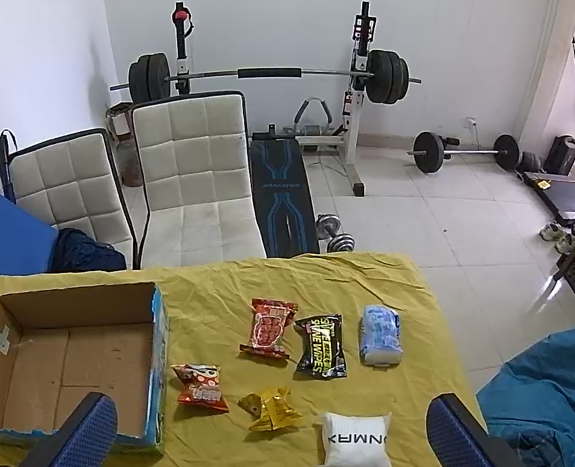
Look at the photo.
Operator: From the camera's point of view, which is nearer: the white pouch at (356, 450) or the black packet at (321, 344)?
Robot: The white pouch.
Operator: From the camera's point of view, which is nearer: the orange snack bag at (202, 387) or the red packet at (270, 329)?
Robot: The orange snack bag.
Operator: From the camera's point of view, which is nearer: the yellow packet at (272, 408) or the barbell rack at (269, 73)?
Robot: The yellow packet.
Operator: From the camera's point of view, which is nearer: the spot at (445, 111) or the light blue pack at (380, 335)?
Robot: The light blue pack at (380, 335).
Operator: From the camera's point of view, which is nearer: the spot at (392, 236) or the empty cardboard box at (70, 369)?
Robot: The empty cardboard box at (70, 369).
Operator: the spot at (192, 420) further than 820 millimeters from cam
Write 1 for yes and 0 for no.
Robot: 0
